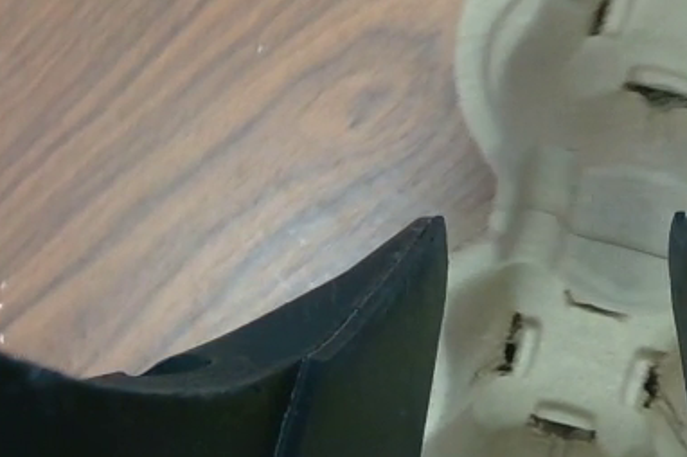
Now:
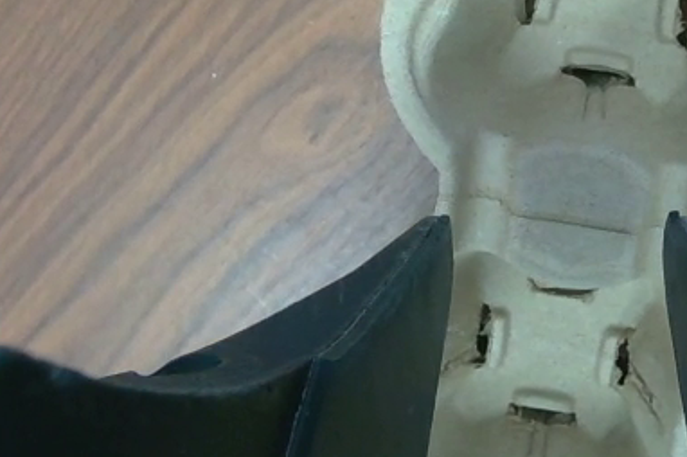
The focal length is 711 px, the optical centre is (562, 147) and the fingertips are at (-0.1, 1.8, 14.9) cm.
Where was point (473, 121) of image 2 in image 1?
[537, 131]
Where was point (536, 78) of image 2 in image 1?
[598, 91]
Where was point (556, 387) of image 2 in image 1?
[579, 403]
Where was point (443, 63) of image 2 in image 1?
[516, 71]
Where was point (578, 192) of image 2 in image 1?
[637, 215]
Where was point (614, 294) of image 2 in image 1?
[650, 316]
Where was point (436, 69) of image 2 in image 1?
[509, 76]
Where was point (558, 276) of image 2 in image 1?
[600, 294]
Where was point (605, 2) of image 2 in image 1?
[676, 22]
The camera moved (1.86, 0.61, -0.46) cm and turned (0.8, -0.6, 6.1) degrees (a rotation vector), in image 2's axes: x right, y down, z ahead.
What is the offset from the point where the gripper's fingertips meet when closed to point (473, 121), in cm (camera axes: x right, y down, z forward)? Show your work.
Same point in image 1: (537, 131)
Lens distortion: small
Corrected for the turn = (537, 131) rotated by (-0.8, 0.6, -6.1) degrees = (543, 143)
Shift in x = 543 - 473 = 70 px
Pixels from centre = 543 - 562 = -19 px
Depth = (focal length * move right - pixels from centre * move ahead) / shift = (711 * 1.86 - (-19) * (-0.46)) / 70 = (1322.46 - 8.74) / 70 = 1313.72 / 70 = 18.8 cm
Right of the camera = (x - centre x) * depth / focal length = (473 - 562) * 18.8 / 711 = -2.4 cm
Down from the camera = (y - centre y) * depth / focal length = (121 - 147) * 18.8 / 711 = -0.7 cm
From the fingertips = (right, down, depth) - fingertips = (-2.4, -0.7, 18.8) - (-0.1, 1.8, 14.9) = (-2.3, -2.5, 3.9) cm
Would the fingertips close on that exact spot? no
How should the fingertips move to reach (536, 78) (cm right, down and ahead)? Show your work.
Same point in image 1: (598, 91)
Lens distortion: small
Corrected for the turn = (598, 91) rotated by (-0.8, 0.6, -6.1) degrees = (600, 97)
Shift in x = 600 - 536 = 64 px
Pixels from centre = 600 - 562 = 38 px
Depth = (focal length * move right - pixels from centre * move ahead) / shift = (711 * 1.86 - 38 * (-0.46)) / 64 = (1322.46 - (-17.48)) / 64 = 1339.94 / 64 = 20.9 cm
Right of the camera = (x - centre x) * depth / focal length = (536 - 562) * 20.9 / 711 = -0.8 cm
Down from the camera = (y - centre y) * depth / focal length = (78 - 147) * 20.9 / 711 = -2.0 cm
From the fingertips = (right, down, depth) - fingertips = (-0.8, -2.0, 20.9) - (-0.1, 1.8, 14.9) = (-0.7, -3.8, 6.0) cm
Would the fingertips close on that exact spot? no
